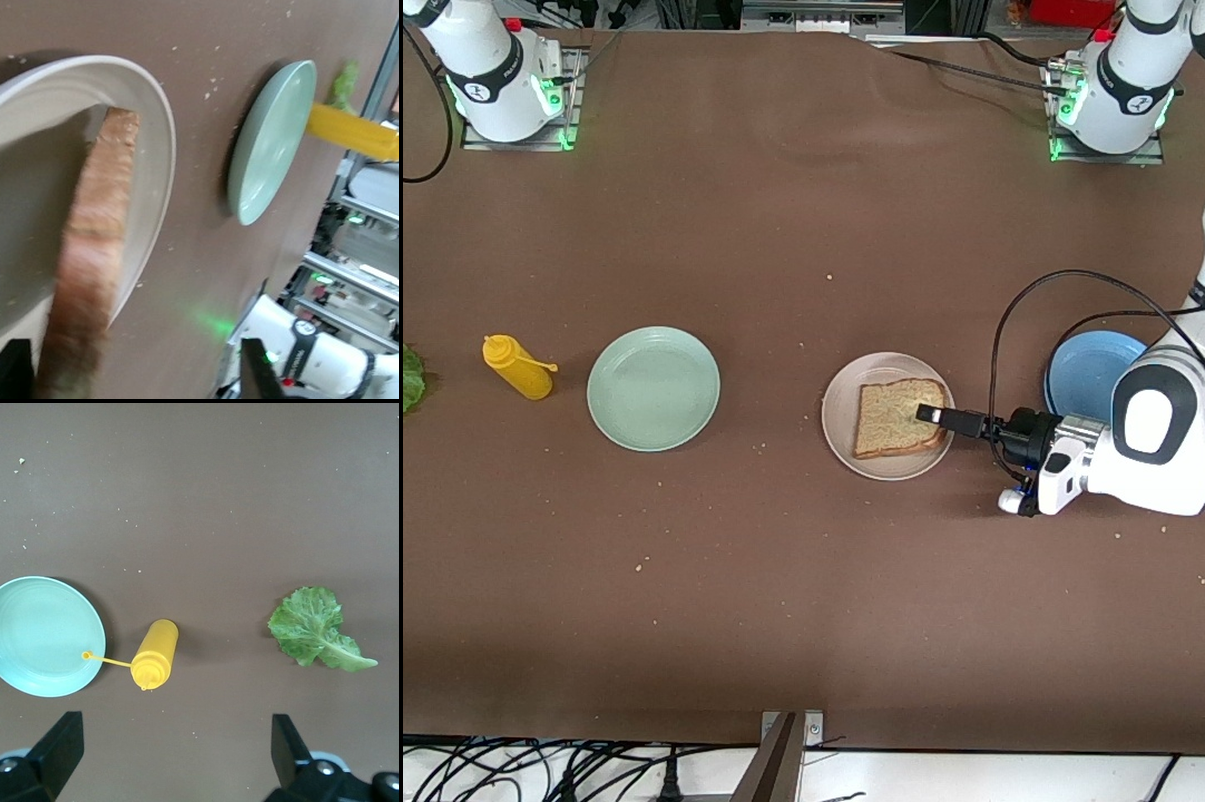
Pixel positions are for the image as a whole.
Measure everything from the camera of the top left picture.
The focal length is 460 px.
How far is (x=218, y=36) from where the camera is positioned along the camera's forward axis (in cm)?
34.4

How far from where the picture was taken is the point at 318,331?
3.244 ft

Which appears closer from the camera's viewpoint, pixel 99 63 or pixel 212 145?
pixel 99 63

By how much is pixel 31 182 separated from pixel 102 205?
0.064m

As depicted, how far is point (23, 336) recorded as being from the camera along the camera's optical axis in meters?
0.253

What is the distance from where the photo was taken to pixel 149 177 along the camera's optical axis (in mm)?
297

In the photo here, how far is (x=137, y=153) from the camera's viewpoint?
0.910 ft

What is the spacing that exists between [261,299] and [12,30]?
0.931m

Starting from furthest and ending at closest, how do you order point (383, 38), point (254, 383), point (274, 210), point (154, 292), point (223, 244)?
point (383, 38) → point (274, 210) → point (223, 244) → point (154, 292) → point (254, 383)

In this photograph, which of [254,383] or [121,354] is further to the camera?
[121,354]

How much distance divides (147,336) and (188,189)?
0.572 ft

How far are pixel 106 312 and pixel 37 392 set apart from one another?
3.3 centimetres

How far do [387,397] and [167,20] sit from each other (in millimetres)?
896

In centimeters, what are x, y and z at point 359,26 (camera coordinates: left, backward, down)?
(-29.2, -84.5, -31.7)

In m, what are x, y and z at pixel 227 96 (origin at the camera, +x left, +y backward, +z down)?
(-0.024, -0.407, -0.092)

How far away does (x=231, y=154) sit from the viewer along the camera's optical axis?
0.482 metres

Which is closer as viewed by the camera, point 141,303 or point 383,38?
point 141,303

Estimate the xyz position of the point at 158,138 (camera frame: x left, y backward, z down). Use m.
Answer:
(0.025, -0.280, -0.038)

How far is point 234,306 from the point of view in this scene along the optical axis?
85.9 cm

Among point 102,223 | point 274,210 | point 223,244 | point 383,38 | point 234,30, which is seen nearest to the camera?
point 102,223

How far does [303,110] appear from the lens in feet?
1.948

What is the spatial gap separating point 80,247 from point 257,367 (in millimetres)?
69

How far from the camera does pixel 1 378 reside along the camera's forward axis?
0.125 metres
